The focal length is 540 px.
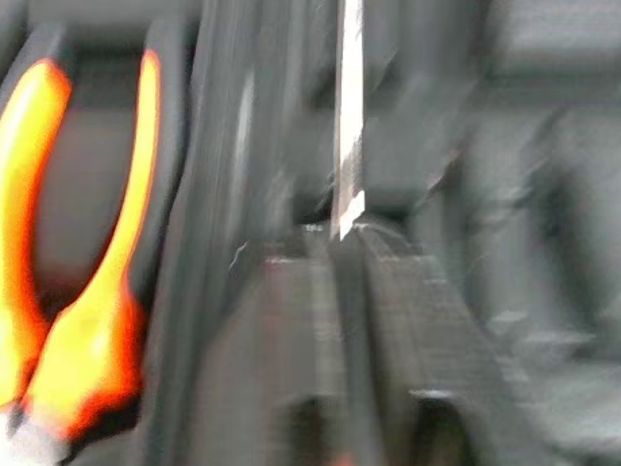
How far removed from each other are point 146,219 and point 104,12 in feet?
0.213

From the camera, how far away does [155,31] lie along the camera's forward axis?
0.133 m

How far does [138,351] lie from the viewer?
0.340 ft

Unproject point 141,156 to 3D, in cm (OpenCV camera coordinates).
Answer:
(-3.8, -1.7, 11.7)

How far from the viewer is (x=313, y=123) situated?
0.395 ft

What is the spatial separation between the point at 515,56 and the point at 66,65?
11.2 centimetres

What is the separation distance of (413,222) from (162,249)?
0.052 m

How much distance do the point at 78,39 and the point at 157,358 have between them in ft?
0.295

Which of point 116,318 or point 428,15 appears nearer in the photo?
point 116,318

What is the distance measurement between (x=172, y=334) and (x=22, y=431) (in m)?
0.032

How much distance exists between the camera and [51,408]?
9.7cm

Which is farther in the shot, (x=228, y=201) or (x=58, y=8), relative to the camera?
(x=58, y=8)

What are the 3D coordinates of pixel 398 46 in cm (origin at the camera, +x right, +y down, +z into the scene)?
(2.1, -4.5, 13.0)

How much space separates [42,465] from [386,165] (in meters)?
0.088

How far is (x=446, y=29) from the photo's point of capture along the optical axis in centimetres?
13.0

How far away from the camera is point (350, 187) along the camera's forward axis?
0.392ft

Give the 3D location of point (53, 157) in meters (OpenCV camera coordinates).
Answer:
(-0.062, -0.018, 0.126)

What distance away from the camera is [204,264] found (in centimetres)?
10.4

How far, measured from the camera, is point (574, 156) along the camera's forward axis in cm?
11.5

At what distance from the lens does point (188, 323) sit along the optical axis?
0.100 meters
